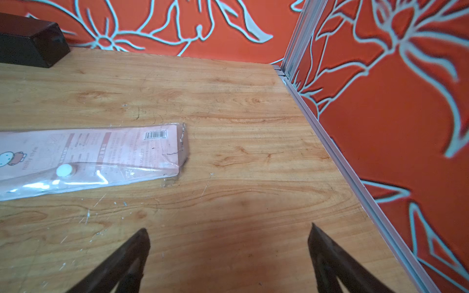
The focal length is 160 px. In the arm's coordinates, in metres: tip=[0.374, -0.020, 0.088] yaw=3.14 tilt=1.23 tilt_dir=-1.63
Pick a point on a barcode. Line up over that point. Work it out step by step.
Barcode: at (152, 134)
Going straight down, the gripper lands at: (217, 262)
Offset right in the picture ≈ -0.096 m
Offset up in the picture ≈ 0.129 m
Picture right, in the arm's axes = (cos(yaw), sin(yaw)) = (cos(3.14), sin(3.14)) = (-1.000, 0.002)
Picture up, in the arm's axes = (-sin(yaw), cos(yaw)) = (-0.002, -1.000)
Move = offset right · picture right + offset up · picture up = -0.096 · (-1.000, 0.002) + 0.129 · (-0.002, -1.000) = (0.096, -0.129) m
Target = tip + move = (0.374, -0.020) + (0.096, -0.129) = (0.470, -0.149) m
Length of the move = √(0.096² + (-0.129)²) = 0.161 m
Lined up to begin with (within 0.02 m)? 0.161 ≥ 0.02, so no
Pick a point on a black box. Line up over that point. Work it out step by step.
Black box: at (39, 36)
Going straight down, the gripper lands at: (217, 262)
Offset right in the picture ≈ -0.308 m
Offset up in the picture ≈ 0.267 m
Picture right, in the arm's axes = (cos(yaw), sin(yaw)) = (cos(3.14), sin(3.14)) = (-1.000, 0.002)
Picture up, in the arm's axes = (-sin(yaw), cos(yaw)) = (-0.002, -1.000)
Move = offset right · picture right + offset up · picture up = -0.308 · (-1.000, 0.002) + 0.267 · (-0.002, -1.000) = (0.307, -0.268) m
Target = tip + move = (0.374, -0.020) + (0.307, -0.268) = (0.681, -0.288) m
Length of the move = √(0.307² + (-0.268)²) = 0.408 m
Lined up to begin with (within 0.02 m)? 0.408 ≥ 0.02, so no
